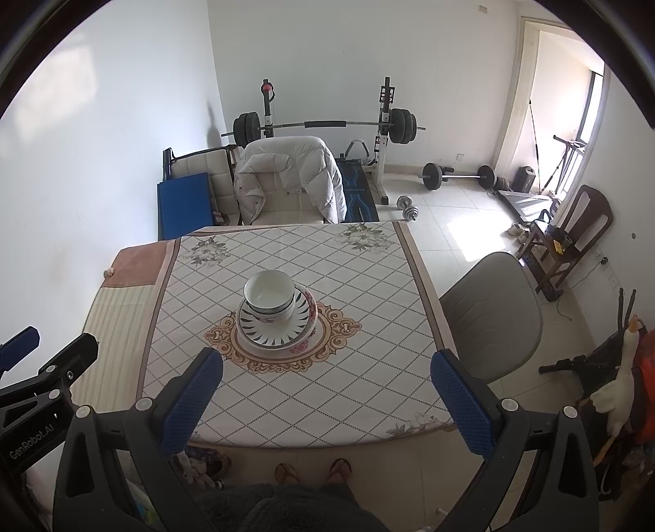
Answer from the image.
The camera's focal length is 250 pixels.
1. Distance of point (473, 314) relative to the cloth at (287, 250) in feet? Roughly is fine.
2
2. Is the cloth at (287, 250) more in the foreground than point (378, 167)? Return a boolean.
True
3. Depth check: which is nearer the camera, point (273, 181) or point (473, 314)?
point (473, 314)
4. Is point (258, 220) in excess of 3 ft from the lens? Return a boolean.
True
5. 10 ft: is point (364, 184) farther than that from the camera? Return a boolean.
False
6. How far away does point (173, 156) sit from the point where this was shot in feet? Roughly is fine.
4
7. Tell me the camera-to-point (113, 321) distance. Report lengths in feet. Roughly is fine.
2
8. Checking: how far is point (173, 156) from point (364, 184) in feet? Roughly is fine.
5
